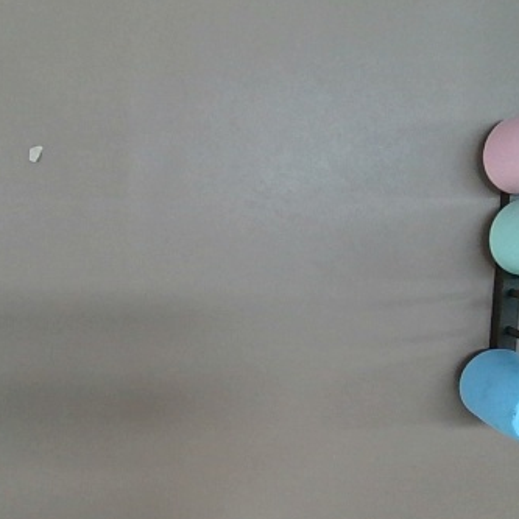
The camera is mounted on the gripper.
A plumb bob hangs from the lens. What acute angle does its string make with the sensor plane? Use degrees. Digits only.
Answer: 84
